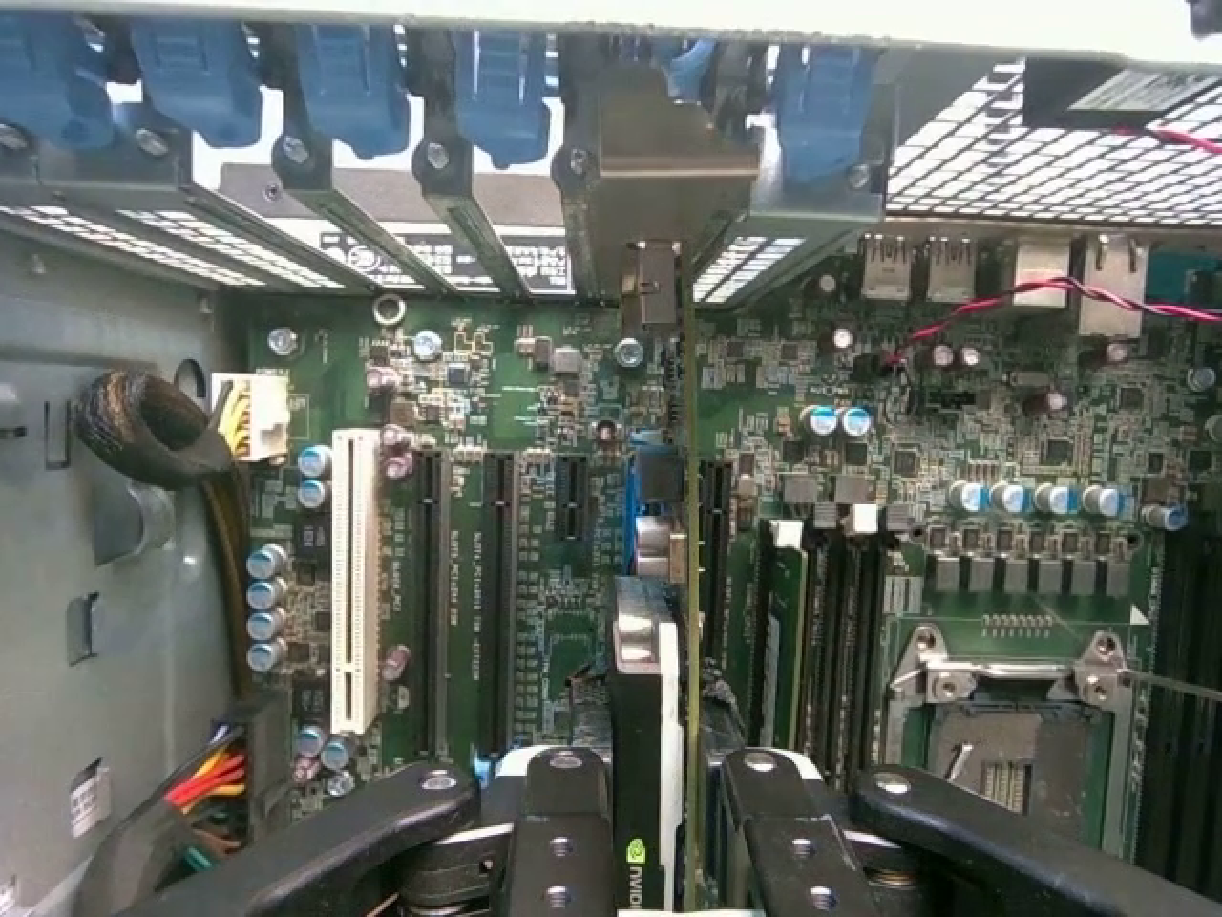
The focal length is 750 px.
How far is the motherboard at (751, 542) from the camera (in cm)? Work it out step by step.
Actual size ≈ 27.3 cm
Opposite edges: (254, 519), (1162, 562)
Size in pixels = √((1162 - 254)² + (562 - 519)²) = 909 px
Distance from the camera = focal length × actual size / size in pixels = 750 × 27.3 / 909 = 22.5 cm
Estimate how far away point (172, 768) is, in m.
0.197
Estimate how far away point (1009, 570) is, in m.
0.219
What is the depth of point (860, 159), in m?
0.108
